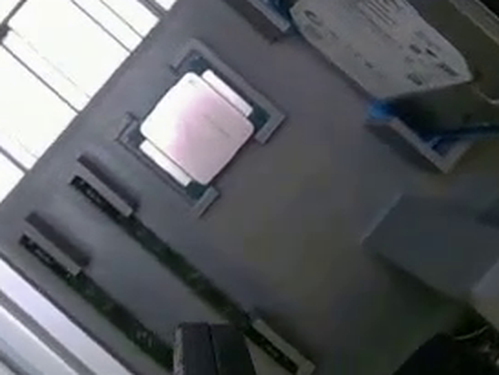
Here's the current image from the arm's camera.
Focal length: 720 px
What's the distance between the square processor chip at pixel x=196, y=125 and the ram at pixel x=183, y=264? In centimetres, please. 6.8 centimetres
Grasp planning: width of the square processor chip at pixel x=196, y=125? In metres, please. 0.043 metres
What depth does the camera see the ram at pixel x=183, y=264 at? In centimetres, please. 34.7 centimetres
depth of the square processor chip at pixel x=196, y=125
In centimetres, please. 33.3 centimetres
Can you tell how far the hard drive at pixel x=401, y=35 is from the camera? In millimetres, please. 249 millimetres
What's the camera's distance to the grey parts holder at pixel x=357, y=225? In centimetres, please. 34.6 centimetres
